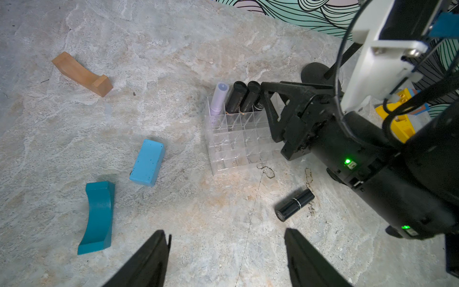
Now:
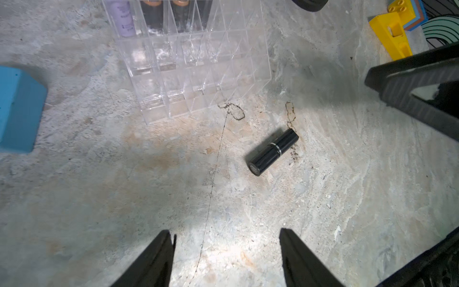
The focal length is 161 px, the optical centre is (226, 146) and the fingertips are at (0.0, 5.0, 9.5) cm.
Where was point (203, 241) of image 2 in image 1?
[241, 264]
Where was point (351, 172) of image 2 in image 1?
[361, 232]
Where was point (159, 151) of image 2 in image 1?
[218, 194]
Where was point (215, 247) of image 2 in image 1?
[249, 271]
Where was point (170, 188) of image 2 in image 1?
[223, 220]
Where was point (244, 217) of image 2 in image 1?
[271, 252]
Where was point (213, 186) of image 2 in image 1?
[250, 224]
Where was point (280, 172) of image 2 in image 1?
[299, 221]
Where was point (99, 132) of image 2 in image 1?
[187, 178]
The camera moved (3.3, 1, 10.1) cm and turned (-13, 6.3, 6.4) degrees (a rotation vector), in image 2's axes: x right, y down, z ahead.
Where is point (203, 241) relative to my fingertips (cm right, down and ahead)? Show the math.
Same point in image 1: (241, 264)
Lens distortion: small
With the camera's turn undone = (241, 264) rotated by (13, -6.3, -6.4) degrees = (232, 213)
Shift in x = 232 - 203 = 29 px
Pixels from centre = 232 - 226 = 6 px
Depth = (focal length * move right - pixels from centre * move ahead) / shift = (161 * 3.3 - 6 * 10.1) / 29 = (531.3 - 60.6) / 29 = 470.7 / 29 = 16.2 cm
Right of the camera ≈ -2.4 cm
Down from the camera ≈ 9.0 cm
From the fingertips = (right, down, depth) - fingertips = (-2.4, 9.0, 16.2) - (0.0, 5.0, 9.5) = (-2.4, 4.0, 6.7) cm
Between the fingers? no
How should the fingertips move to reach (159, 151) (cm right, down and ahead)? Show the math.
Same point in image 1: (218, 194)
Lens distortion: small
With the camera's turn undone = (218, 194) rotated by (13, -6.3, -6.4) degrees = (204, 158)
Shift in x = 204 - 159 = 45 px
Pixels from centre = 204 - 226 = -22 px
Depth = (focal length * move right - pixels from centre * move ahead) / shift = (161 * 3.3 - (-22) * 10.1) / 45 = (531.3 - (-222.2)) / 45 = 753.5 / 45 = 16.7 cm
Right of the camera = (x - centre x) * depth / focal length = (159 - 226) * 16.7 / 161 = -6.9 cm
Down from the camera = (y - centre y) * depth / focal length = (151 - 146) * 16.7 / 161 = 0.5 cm
From the fingertips = (right, down, depth) - fingertips = (-6.9, 0.5, 16.7) - (0.0, 5.0, 9.5) = (-6.9, -4.5, 7.2) cm
Between the fingers? no
